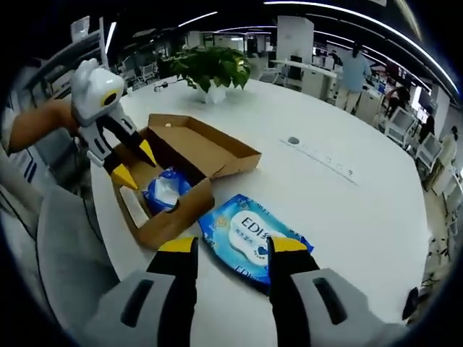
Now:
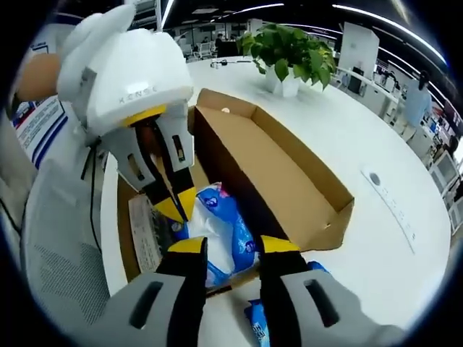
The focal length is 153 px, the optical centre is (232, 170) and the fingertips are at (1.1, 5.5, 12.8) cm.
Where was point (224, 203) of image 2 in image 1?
[175, 175]
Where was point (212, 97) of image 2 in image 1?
[157, 118]
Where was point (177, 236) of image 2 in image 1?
[149, 200]
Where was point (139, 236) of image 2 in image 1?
[132, 207]
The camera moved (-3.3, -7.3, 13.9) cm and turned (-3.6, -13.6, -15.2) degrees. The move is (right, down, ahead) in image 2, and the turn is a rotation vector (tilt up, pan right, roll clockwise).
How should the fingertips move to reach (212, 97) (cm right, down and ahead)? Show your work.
In image 1: (157, 118)
Lens distortion: too large to triangulate
Depth by eye ≈ 28.5 cm
Right of the camera ≈ -4.1 cm
Down from the camera ≈ -15.1 cm
Offset = (right, down, depth) - fingertips = (-4.1, -15.1, 28.5) - (1.1, 5.5, 12.8) = (-5.2, -20.6, 15.7) cm
Between the fingers? no
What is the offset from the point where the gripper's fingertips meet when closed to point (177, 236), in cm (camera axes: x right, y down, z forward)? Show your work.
In image 1: (149, 200)
Lens distortion: too large to triangulate
Depth by eye ≈ 15.9 cm
Right of the camera ≈ -6.4 cm
Down from the camera ≈ 7.6 cm
Offset = (right, down, depth) - fingertips = (-6.4, 7.6, 15.9) - (1.1, 5.5, 12.8) = (-7.5, 2.1, 3.1) cm
Between the fingers? no
